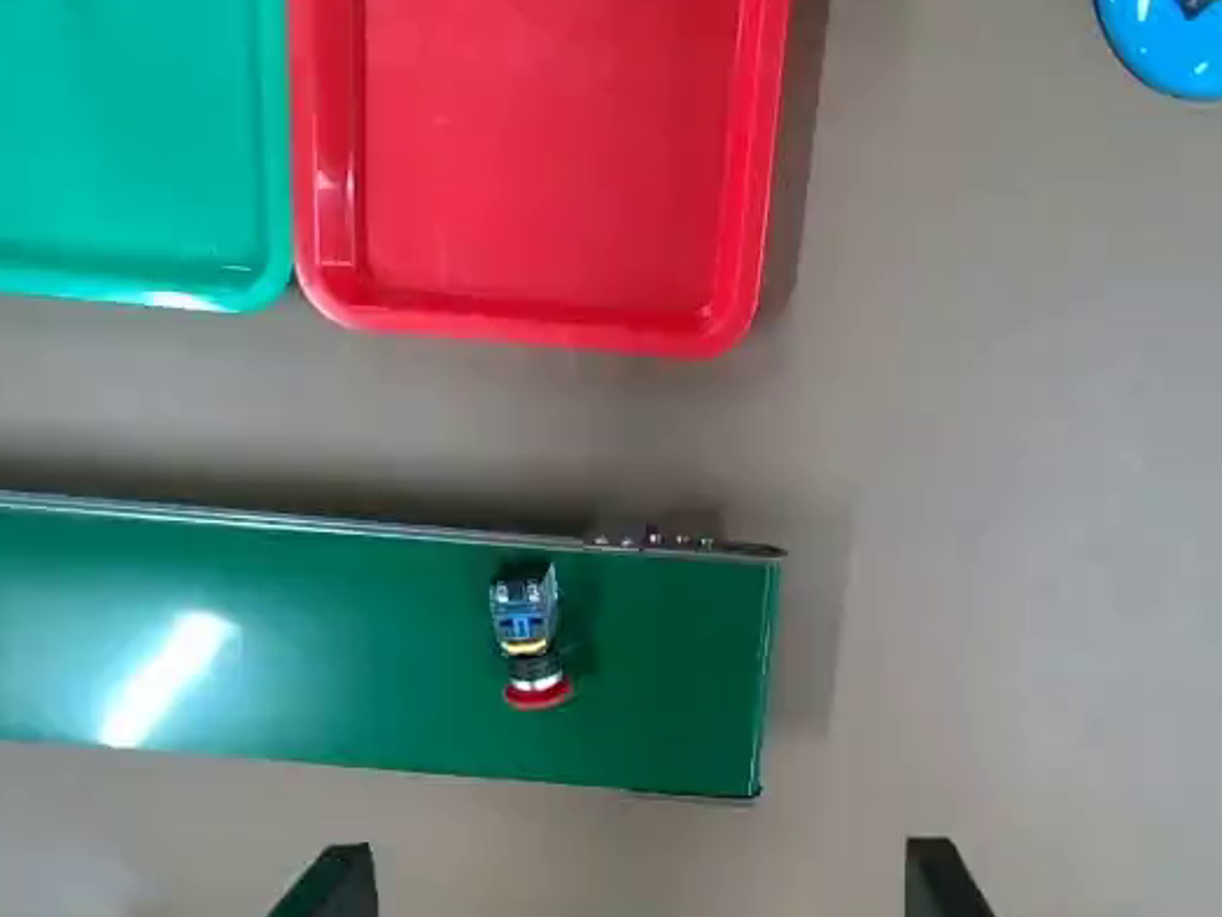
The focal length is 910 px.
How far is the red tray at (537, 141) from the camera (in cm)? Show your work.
True size: about 26.1 cm
Opposite edges: (295, 161), (770, 161)
Size in pixels = 770 - 295 = 475 px
Depth = focal length * true size / size in pixels = 910 * 26.1 / 475 = 50.0 cm
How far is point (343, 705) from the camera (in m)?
0.54
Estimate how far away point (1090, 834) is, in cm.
63.4
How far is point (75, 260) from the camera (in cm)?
53.2
